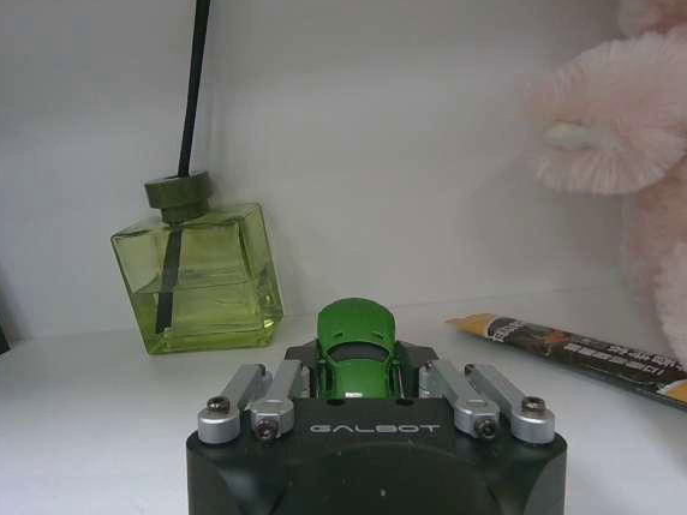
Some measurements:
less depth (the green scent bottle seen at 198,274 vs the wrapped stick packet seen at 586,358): the wrapped stick packet
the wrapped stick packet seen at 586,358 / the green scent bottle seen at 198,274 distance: 21.6 centimetres
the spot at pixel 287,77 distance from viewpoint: 28.6 centimetres
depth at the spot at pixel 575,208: 29.3 centimetres
